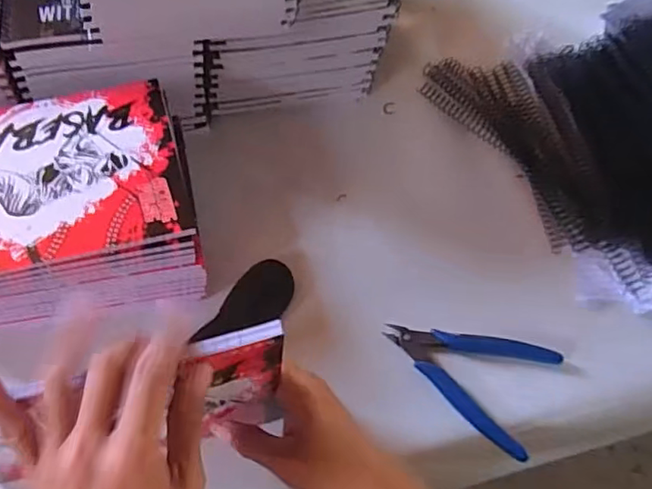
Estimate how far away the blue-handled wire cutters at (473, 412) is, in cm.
42.4
